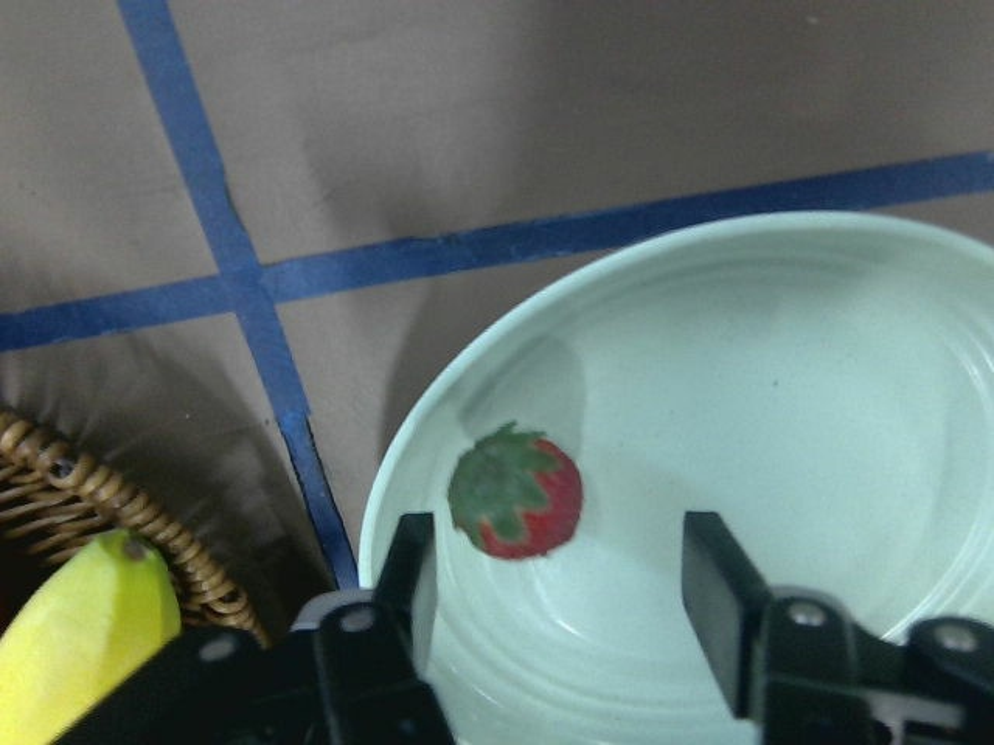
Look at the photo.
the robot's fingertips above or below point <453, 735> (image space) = above
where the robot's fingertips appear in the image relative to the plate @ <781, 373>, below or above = below
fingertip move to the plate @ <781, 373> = 5.6 cm right, 3.2 cm up, 3.1 cm forward
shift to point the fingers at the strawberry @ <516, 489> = 1.0 cm left, 0.9 cm up
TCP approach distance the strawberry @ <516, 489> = 1.1 cm
